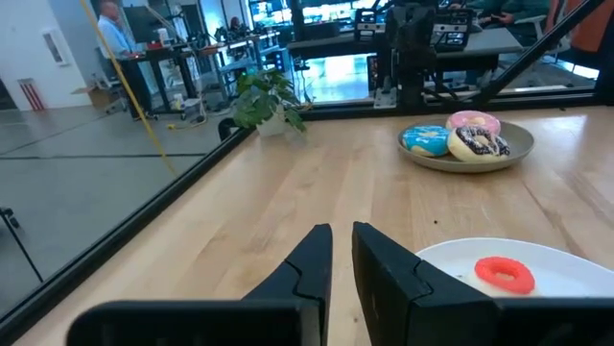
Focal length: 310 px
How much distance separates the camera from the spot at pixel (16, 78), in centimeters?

425 cm.

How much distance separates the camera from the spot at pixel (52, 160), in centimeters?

302 cm.

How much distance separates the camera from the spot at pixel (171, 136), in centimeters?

318 cm.

